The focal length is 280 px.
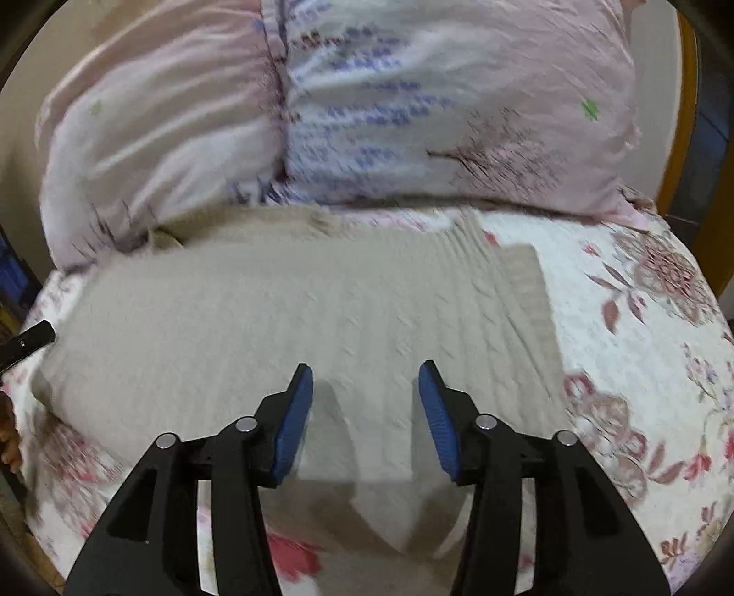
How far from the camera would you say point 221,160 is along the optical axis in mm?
227

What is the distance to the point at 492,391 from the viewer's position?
126mm

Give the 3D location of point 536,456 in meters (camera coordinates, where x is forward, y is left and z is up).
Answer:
(0.061, -0.049, -0.045)

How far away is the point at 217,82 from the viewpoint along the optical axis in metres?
0.187

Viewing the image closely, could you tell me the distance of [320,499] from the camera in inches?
3.85

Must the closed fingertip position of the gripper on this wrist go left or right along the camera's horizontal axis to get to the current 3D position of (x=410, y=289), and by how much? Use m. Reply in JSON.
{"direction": "right", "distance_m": 0.027}

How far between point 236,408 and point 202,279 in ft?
0.450

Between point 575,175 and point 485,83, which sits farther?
point 575,175

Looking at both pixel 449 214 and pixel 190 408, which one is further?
pixel 449 214

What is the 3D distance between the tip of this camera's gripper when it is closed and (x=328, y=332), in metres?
0.041

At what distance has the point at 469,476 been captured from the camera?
62 millimetres

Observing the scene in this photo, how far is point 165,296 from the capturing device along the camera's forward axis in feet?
0.680

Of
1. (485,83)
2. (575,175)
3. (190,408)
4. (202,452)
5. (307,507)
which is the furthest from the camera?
(575,175)

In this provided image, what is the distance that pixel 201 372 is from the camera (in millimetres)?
148

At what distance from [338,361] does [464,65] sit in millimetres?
246

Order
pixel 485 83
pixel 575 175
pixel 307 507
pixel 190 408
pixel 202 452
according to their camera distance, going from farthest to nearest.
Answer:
pixel 575 175 > pixel 485 83 > pixel 190 408 > pixel 307 507 > pixel 202 452

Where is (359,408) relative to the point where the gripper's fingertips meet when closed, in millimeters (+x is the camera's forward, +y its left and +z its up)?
(-2, 4, -15)

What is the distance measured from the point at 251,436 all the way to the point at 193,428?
87 millimetres

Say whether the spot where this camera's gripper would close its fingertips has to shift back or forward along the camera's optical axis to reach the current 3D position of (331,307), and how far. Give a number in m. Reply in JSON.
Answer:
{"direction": "forward", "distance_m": 0.044}

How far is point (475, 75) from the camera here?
16.6 cm

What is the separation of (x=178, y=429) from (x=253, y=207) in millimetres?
214

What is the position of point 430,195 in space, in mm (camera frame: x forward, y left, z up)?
(270, -66, 106)

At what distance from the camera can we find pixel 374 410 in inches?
4.95

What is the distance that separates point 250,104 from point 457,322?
275mm

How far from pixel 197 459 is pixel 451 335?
13.3 centimetres

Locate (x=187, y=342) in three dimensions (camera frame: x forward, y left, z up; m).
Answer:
(0.166, 0.123, -0.030)

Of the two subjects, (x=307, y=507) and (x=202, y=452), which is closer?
(x=202, y=452)
